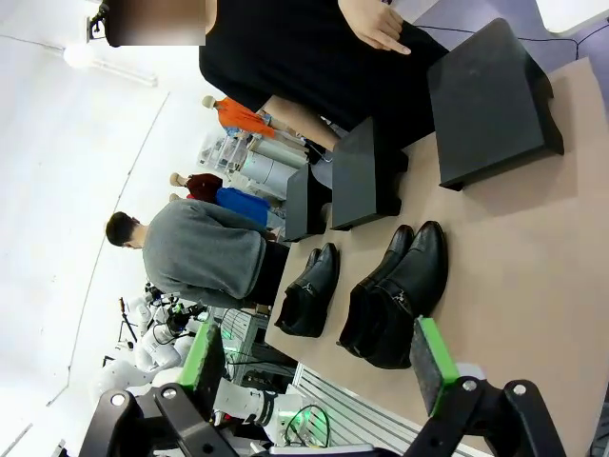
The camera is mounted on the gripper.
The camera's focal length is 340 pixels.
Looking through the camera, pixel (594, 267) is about 30.6 cm away.
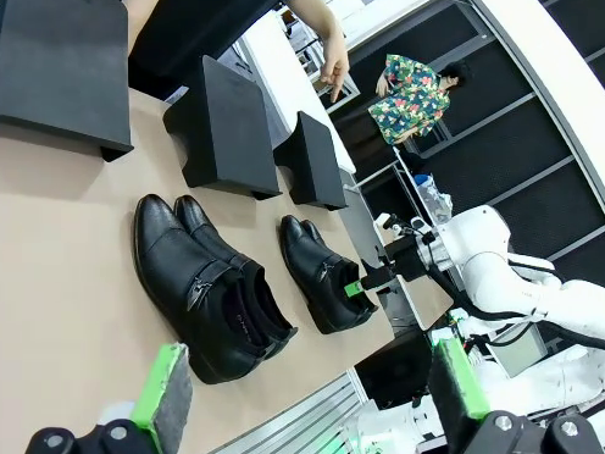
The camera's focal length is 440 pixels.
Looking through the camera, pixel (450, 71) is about 331.3 cm away.
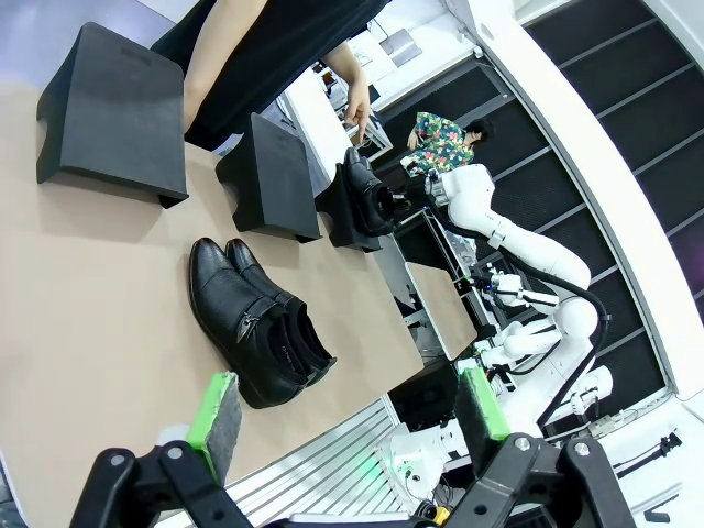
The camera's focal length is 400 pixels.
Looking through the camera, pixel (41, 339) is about 31.5 cm away.
